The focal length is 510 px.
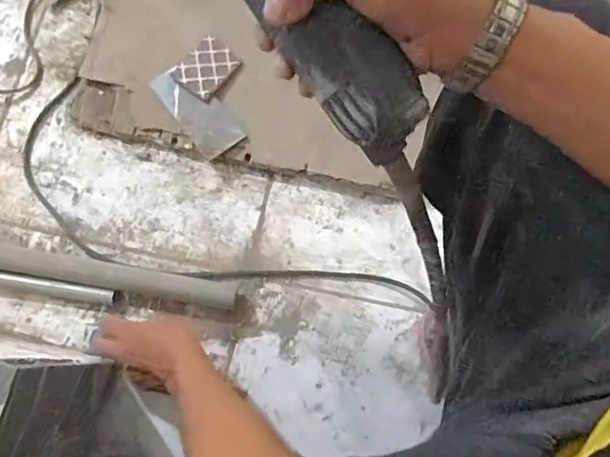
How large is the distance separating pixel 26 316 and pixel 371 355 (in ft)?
1.542

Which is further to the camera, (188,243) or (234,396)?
(188,243)

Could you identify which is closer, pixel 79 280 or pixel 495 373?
pixel 495 373

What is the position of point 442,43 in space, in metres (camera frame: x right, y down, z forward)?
(0.083, -0.112, 0.318)

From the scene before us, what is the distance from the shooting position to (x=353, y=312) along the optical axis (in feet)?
2.342

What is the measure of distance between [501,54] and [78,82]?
25.17 inches

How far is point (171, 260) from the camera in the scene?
710 millimetres

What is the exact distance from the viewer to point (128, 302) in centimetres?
69.4

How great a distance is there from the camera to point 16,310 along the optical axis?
68.2cm

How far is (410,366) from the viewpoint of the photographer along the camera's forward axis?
27.25 inches

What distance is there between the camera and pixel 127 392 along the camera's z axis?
67.8 centimetres

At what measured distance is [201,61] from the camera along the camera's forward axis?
754 mm

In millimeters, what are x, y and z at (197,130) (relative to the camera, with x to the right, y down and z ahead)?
(-155, -140, 732)

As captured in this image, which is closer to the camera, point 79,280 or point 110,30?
point 79,280

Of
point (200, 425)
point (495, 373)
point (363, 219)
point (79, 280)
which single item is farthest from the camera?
point (363, 219)

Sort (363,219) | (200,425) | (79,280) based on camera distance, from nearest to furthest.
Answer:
(200,425), (79,280), (363,219)

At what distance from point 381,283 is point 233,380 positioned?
0.795 ft

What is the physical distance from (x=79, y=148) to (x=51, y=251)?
6.17 inches

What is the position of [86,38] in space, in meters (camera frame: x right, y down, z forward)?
(-0.339, -0.293, 0.785)

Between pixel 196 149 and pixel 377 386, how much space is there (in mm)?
415

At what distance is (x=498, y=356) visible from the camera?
16.48 inches

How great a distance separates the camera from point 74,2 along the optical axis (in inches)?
31.29

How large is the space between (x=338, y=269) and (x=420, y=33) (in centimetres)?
44.8
